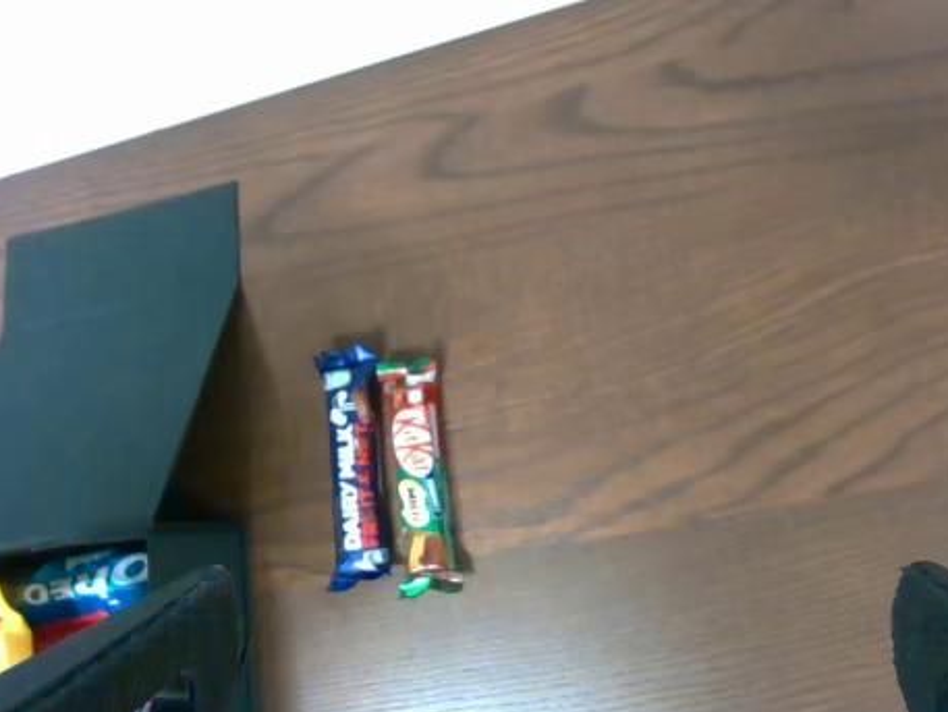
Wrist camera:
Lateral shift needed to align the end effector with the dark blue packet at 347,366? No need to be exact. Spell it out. left by thirteen centimetres
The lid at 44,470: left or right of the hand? left
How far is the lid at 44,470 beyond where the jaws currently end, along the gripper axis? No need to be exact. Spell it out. twenty-seven centimetres
